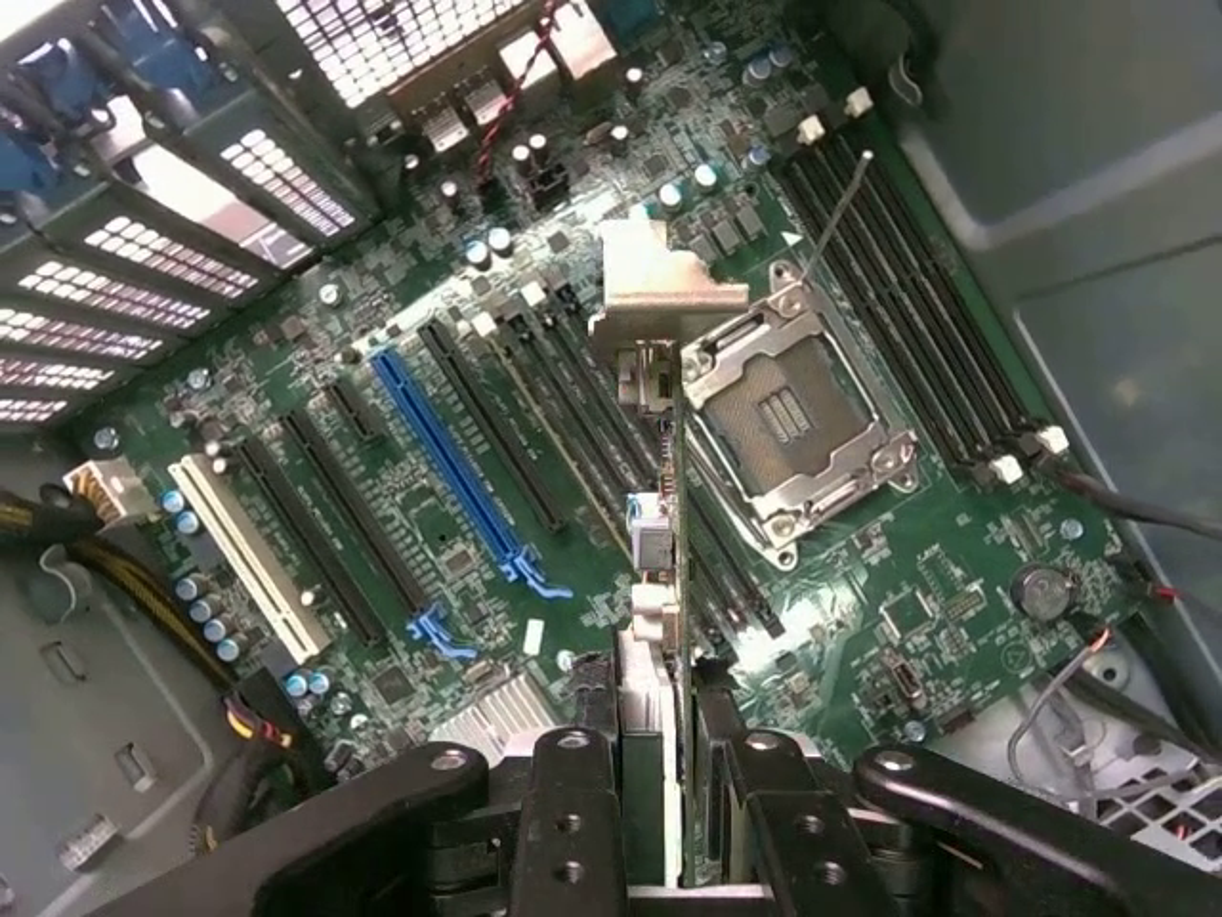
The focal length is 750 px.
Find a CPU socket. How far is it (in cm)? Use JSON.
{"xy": [795, 425], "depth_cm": 28.6}
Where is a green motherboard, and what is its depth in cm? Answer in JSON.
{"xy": [902, 583], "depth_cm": 29.3}
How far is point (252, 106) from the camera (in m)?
0.18
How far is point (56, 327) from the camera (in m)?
0.21
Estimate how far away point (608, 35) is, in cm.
27.1
